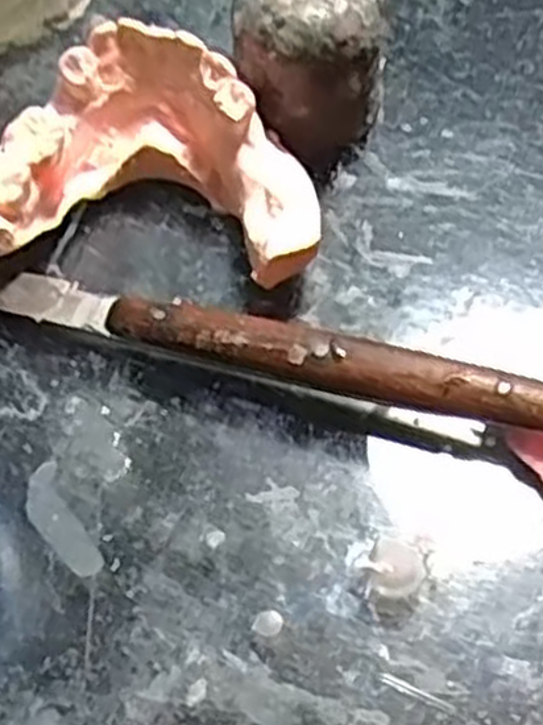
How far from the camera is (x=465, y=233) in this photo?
199mm

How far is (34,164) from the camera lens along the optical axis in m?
0.186

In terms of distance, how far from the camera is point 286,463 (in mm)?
170

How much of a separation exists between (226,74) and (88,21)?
5.9 cm

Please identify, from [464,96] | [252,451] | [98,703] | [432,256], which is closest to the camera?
[98,703]

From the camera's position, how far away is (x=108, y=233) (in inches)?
7.91

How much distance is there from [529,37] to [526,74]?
1.2cm

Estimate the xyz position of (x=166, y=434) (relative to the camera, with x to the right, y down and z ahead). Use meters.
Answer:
(-0.019, 0.013, 0.175)

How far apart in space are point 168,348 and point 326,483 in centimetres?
3.9

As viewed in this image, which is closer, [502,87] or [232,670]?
[232,670]

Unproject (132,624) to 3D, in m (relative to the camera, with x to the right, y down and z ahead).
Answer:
(-0.023, 0.043, 0.155)

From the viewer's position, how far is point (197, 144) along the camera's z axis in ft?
0.661

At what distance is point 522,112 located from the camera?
215 mm

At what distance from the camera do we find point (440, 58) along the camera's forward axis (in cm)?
22.5

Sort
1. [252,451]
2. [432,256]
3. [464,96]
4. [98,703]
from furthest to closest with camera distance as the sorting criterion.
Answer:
[464,96]
[432,256]
[252,451]
[98,703]

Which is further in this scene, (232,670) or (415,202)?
(415,202)

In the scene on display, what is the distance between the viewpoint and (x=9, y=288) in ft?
0.619

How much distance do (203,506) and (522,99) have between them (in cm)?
11.9

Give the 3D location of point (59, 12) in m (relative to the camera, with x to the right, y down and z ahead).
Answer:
(-0.048, -0.079, 0.231)

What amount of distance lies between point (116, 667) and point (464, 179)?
124 millimetres

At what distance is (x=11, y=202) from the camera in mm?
183

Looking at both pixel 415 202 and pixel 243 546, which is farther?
pixel 415 202

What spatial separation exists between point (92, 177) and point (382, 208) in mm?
60
